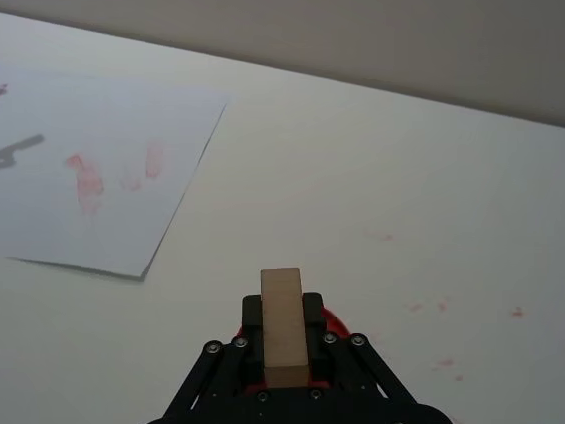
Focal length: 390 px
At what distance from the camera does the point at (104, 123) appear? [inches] ~12.7 inches.
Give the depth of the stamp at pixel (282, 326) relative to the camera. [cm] ~15.6 centimeters.
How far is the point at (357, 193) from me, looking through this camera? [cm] ~29.3 centimeters.
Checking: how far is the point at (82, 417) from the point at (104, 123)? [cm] ~22.9 centimeters.
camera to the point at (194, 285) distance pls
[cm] ~23.3 centimeters.
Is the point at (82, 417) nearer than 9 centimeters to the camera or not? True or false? False.
